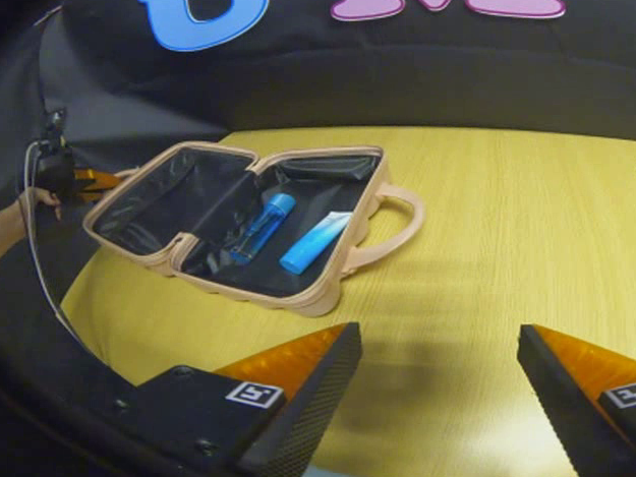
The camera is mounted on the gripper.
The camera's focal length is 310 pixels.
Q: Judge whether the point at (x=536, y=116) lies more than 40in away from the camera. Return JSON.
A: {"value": false}
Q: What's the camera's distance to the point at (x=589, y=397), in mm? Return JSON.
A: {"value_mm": 51}
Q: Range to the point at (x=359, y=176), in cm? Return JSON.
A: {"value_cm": 45.0}
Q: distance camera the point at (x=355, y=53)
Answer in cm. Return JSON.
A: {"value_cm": 45.9}
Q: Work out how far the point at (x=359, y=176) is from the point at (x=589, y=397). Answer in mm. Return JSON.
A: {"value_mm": 431}
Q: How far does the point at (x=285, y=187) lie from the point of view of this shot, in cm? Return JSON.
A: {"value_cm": 51.1}
